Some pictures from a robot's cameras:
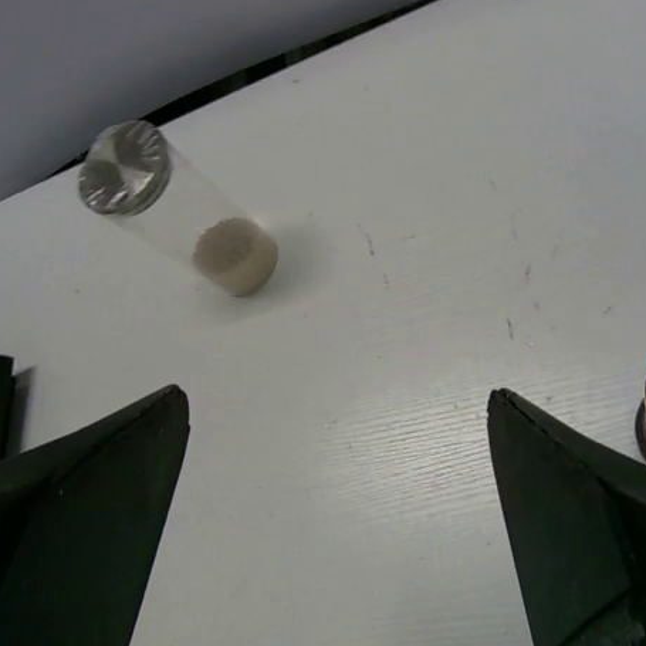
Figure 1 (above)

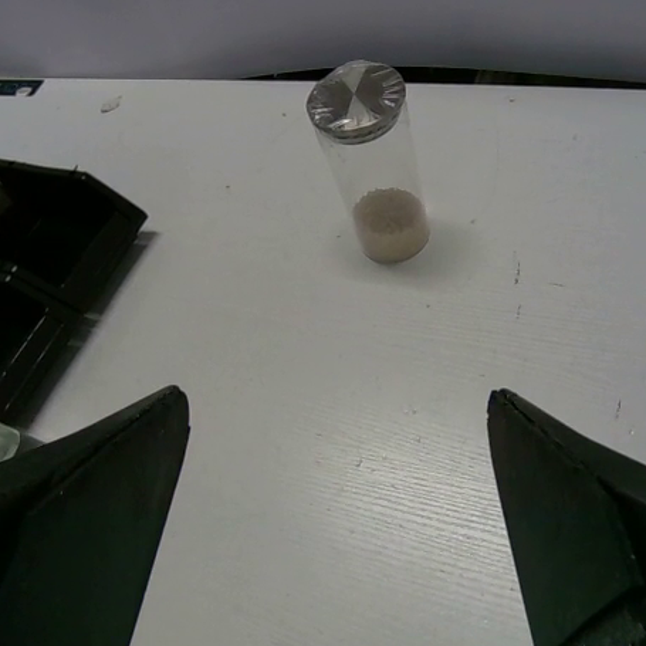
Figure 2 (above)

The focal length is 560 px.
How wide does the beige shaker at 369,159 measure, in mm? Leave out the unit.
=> 62
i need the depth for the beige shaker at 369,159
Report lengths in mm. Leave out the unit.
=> 390
